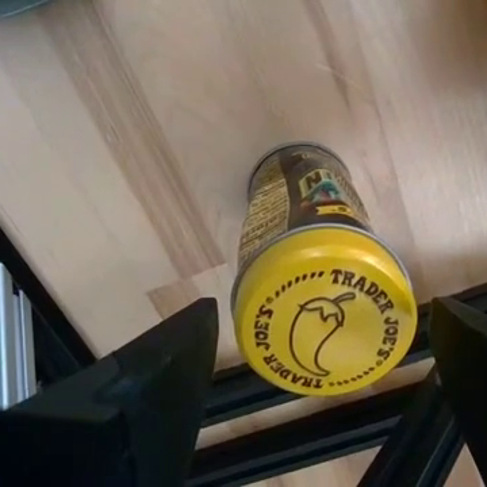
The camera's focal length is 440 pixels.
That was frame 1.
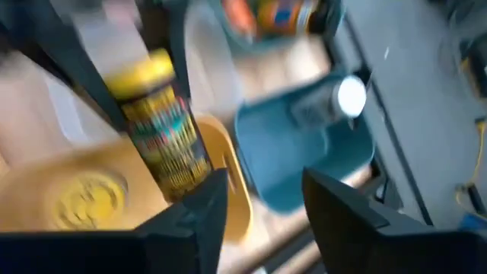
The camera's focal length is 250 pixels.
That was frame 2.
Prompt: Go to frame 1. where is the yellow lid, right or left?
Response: right

